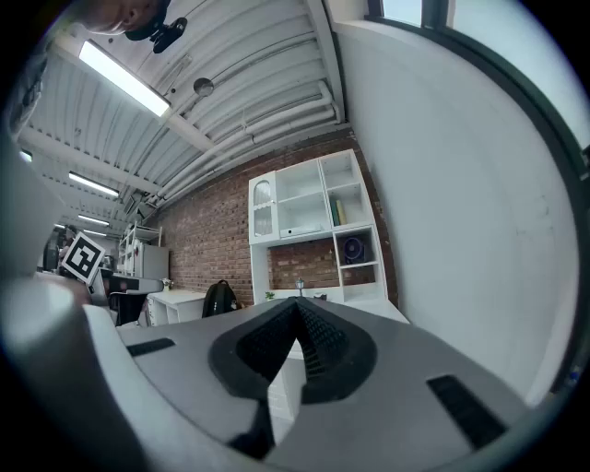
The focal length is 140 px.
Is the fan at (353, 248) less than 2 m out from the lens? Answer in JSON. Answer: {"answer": true}
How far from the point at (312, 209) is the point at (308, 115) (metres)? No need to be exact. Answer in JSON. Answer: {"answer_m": 1.1}
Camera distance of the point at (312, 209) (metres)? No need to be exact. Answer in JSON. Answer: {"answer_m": 1.3}
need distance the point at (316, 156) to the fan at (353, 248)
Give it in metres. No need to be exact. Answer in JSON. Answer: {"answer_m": 1.2}
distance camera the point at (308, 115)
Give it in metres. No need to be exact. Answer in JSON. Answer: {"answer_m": 1.3}
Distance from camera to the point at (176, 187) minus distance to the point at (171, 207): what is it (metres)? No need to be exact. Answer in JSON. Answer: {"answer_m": -0.5}
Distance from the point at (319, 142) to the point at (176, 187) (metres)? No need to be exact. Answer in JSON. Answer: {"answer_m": 2.7}
